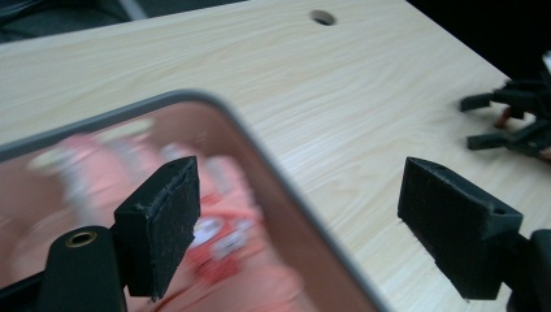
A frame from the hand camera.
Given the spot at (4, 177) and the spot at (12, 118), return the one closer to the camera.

spot at (4, 177)

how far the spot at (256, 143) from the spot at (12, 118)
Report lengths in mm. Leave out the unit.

265

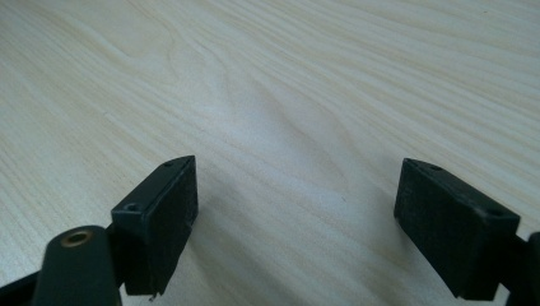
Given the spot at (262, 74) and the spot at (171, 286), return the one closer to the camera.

spot at (171, 286)

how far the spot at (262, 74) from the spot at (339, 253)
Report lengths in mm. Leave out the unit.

90

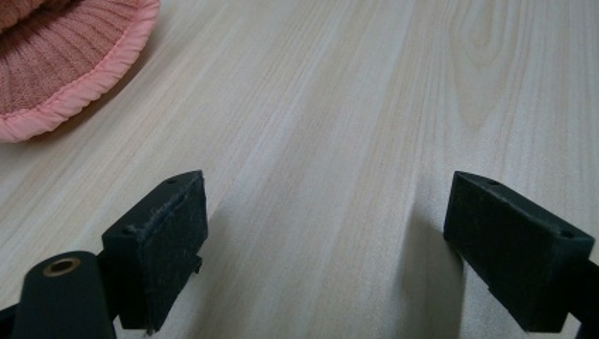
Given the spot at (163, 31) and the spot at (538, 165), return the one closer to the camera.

spot at (538, 165)

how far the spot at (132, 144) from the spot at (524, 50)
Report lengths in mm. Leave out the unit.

182

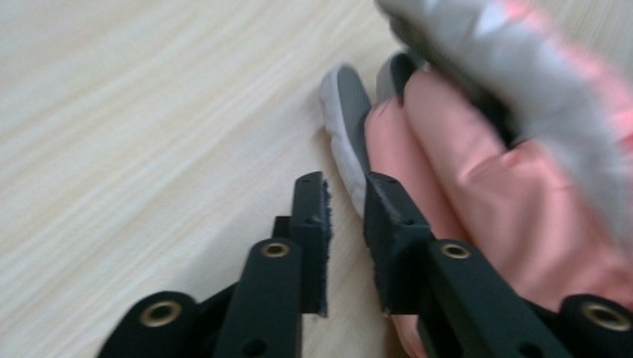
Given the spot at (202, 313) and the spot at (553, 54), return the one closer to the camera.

spot at (202, 313)

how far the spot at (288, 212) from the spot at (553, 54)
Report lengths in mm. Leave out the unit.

122

